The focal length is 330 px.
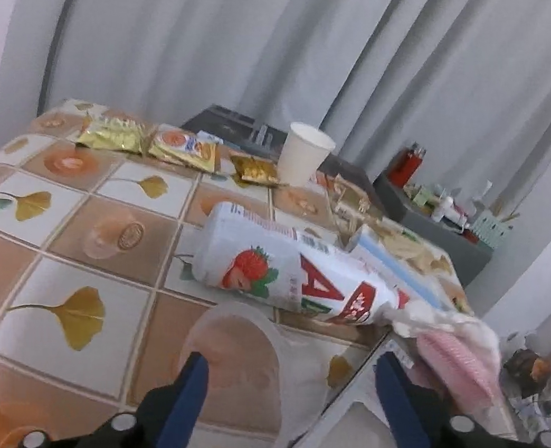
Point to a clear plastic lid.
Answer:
(246,378)

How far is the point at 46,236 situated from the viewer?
21.3 centimetres

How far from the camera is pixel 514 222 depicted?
4.015ft

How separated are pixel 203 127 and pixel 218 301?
1.891 feet

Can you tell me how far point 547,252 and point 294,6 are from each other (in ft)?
4.531

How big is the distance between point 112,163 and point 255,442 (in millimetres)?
325

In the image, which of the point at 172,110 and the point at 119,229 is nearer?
the point at 119,229

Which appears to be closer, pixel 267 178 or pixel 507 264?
pixel 267 178

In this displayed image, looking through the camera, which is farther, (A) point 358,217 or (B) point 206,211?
(A) point 358,217

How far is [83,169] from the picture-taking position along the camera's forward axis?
30.7 centimetres

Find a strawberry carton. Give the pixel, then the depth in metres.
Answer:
(287, 274), 0.228 metres

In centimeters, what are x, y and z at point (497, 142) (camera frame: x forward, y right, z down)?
(120.7, 100.6, -42.3)

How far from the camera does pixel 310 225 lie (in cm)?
41.8

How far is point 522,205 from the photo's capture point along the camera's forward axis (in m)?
1.209

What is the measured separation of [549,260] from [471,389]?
1376 mm

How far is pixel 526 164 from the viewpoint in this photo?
1242mm

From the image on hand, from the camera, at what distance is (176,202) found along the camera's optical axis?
12.96 inches

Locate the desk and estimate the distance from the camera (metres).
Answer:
(23, 263), 0.182 metres

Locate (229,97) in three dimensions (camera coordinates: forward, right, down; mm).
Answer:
(1012, -151, -425)

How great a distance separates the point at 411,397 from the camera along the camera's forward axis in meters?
0.078
